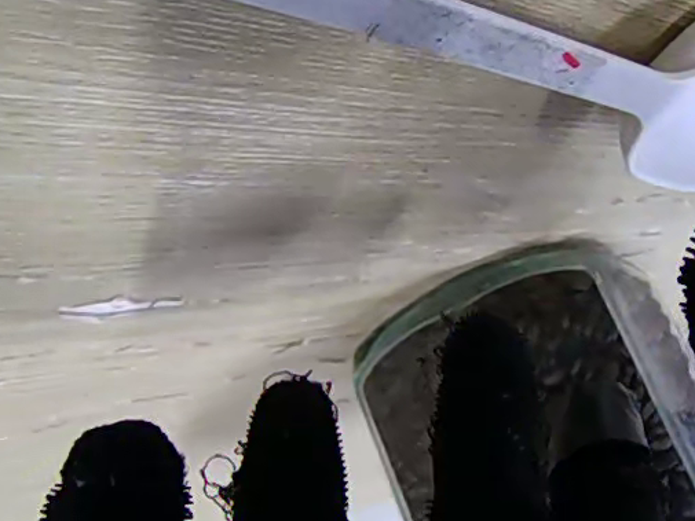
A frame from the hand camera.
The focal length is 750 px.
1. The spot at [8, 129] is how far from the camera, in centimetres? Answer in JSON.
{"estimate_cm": 12.6}
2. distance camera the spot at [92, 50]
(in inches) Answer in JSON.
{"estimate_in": 4.6}
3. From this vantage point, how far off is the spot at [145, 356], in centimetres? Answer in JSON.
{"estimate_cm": 21.3}
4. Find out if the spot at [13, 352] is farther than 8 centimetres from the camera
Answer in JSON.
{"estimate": true}
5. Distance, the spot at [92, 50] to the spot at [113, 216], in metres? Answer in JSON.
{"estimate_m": 0.043}
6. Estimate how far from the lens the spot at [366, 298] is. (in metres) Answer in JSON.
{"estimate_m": 0.227}
